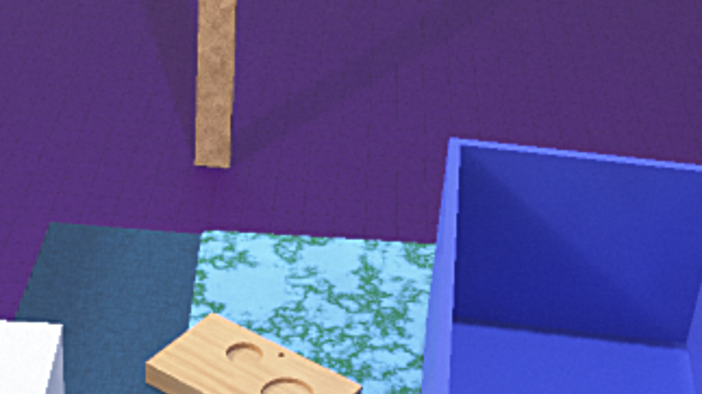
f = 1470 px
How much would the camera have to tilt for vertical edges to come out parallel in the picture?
32°.
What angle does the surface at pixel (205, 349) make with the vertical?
90°.
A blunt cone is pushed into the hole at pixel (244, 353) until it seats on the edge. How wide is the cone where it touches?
1.1 inches.
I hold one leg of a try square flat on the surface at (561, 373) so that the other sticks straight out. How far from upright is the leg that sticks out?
0°.
